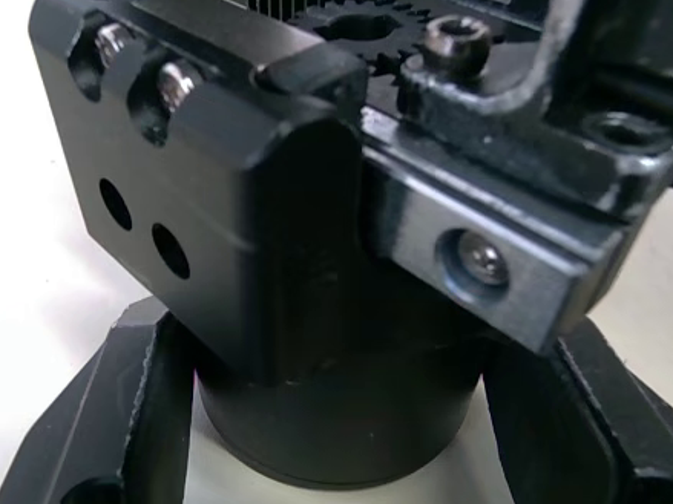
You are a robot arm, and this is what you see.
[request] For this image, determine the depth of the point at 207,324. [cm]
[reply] 5.6 cm
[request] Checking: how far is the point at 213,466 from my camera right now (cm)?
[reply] 9.2 cm
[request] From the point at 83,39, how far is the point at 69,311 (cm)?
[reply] 6.9 cm
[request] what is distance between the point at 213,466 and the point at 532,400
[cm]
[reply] 4.9 cm
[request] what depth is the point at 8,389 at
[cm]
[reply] 9.8 cm
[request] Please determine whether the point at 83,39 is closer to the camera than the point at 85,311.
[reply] yes
